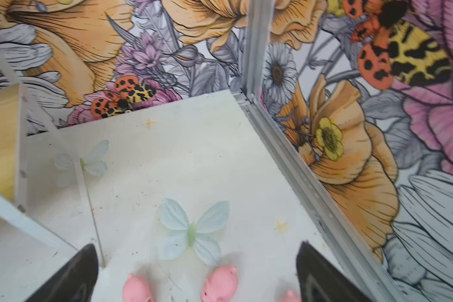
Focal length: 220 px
Which way, and how far, should the hand shift sideways to be centered on the pigs? (Unit: cm) Round it. Digits only. Use signs: + is left. Answer: 6
Compute the distance along the gripper's forward axis from the finger tips to the pigs. (Unit: cm) Round it. Digits only. Answer: 8
